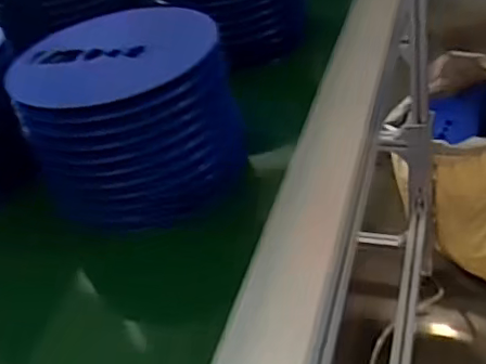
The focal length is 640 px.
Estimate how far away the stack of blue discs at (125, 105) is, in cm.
56.4
